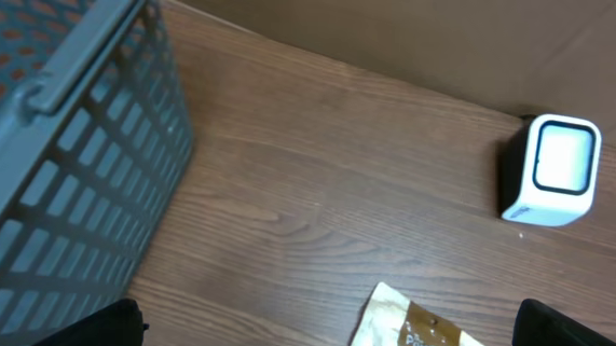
In the wrist camera image, what side-to-side and up-down translation aligns the tool tip with the basket at (86,135) (millimeters)? No need to be exact. Just the number. Count right and down as positive.
[-147, -10]
How far forward of the tool tip is the basket at (86,135), along the tool axis (millimeters)? No need to be exact. Just the number.
140
